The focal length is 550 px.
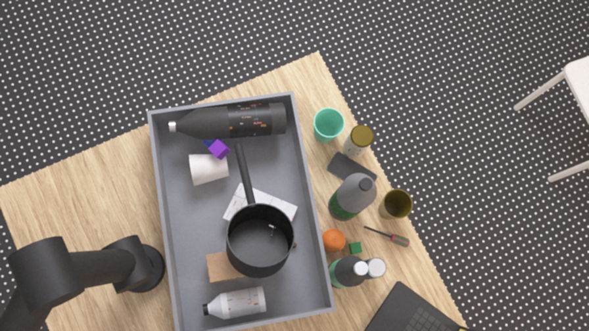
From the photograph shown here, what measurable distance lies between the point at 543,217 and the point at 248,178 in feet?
5.721

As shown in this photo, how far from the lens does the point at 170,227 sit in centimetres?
150.7

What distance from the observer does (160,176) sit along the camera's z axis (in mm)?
1450

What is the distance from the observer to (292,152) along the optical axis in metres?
1.601

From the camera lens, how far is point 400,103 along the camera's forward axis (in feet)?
8.690

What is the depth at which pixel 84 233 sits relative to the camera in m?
1.496

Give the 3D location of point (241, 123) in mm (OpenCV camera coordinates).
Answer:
(-141, -111, 1467)

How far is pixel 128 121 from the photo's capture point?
98.68 inches

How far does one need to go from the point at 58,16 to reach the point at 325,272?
1.948m

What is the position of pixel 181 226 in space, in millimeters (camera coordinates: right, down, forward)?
(-313, 170, 1521)

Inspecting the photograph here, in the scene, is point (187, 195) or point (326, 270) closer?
point (326, 270)

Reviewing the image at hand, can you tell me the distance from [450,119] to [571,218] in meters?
0.726

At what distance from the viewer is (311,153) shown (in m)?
1.608

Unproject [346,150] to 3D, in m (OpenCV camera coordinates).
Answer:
(0.151, -0.043, 1.587)

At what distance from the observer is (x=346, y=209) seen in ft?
4.601

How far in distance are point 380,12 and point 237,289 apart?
1.781m

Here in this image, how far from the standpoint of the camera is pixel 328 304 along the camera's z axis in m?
1.437

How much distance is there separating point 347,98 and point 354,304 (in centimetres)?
132.2

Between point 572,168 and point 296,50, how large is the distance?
1368 mm

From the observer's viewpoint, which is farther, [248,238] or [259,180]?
[259,180]

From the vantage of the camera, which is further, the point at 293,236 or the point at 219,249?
the point at 219,249
